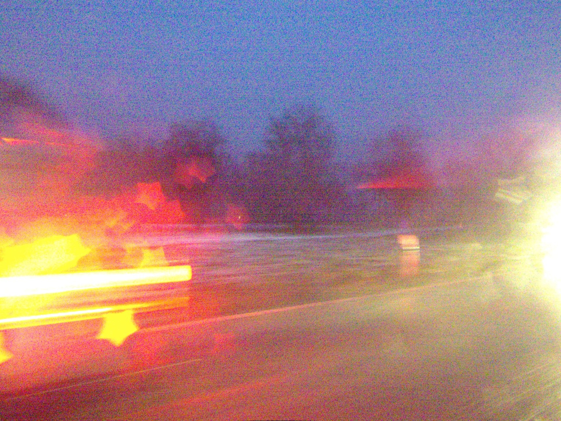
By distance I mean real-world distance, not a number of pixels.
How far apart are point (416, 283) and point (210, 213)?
635 centimetres

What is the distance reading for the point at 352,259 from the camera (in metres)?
10.4

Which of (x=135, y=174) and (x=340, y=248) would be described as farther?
(x=340, y=248)

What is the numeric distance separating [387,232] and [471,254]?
9468mm

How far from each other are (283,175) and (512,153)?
35468mm

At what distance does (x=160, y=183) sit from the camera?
2.29m

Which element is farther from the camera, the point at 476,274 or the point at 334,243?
the point at 334,243

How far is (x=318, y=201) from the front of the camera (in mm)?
57326

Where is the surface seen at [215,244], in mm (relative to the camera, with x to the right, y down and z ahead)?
(-448, 226, 2377)

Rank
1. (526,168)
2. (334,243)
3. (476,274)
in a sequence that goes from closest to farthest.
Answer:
(476,274), (334,243), (526,168)

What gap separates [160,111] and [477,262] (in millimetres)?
10336

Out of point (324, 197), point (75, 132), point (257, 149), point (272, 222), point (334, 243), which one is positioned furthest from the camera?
point (324, 197)

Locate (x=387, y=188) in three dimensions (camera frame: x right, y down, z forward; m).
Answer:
(12.26, -2.37, 39.65)

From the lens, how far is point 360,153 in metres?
37.8

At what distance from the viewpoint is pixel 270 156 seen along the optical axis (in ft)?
74.9

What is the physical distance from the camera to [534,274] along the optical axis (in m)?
8.77

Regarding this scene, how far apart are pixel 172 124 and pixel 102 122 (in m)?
0.41

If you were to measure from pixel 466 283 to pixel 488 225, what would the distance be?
78.8 ft

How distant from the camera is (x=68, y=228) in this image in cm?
198

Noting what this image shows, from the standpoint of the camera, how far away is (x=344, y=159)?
2845 centimetres

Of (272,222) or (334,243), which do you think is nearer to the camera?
(334,243)

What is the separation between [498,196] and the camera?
150 ft

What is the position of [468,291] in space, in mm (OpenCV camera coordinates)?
(3717, 1535, 6839)
